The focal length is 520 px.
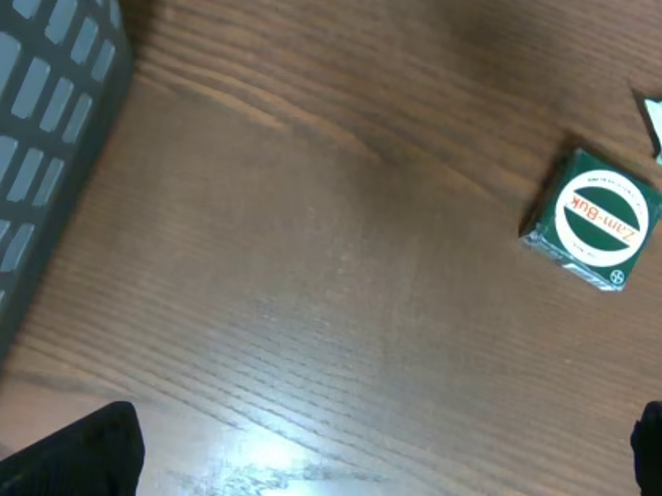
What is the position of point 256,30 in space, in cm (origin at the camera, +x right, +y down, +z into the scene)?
(-4.6, -13.7, 33.0)

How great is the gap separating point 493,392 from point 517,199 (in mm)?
120

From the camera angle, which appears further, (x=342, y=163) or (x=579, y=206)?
(x=342, y=163)

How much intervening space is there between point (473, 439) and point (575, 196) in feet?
0.515

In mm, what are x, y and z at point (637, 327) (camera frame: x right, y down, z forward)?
(191, 50, 301)

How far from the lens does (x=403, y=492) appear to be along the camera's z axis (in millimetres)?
302

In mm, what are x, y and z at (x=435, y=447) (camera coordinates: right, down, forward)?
(63, 120, 303)

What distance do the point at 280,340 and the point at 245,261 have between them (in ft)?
0.171

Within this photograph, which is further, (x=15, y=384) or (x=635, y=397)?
(x=15, y=384)

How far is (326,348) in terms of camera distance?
0.311m

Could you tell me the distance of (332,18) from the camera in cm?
32.8

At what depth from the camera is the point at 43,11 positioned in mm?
221

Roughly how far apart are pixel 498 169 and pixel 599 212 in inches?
2.58

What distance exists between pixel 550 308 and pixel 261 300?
177 mm

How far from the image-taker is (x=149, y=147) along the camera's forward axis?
32.7 cm

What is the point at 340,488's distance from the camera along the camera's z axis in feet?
0.996

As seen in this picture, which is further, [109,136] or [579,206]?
[109,136]

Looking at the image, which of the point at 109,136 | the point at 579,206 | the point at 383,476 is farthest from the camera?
the point at 109,136

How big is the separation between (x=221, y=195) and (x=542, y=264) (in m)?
0.202

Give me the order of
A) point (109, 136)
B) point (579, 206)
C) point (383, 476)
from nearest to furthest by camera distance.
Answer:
point (579, 206) < point (383, 476) < point (109, 136)

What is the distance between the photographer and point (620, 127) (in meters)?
0.312

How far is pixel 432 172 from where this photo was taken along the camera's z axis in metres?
0.316

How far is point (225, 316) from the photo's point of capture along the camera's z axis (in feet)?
1.036
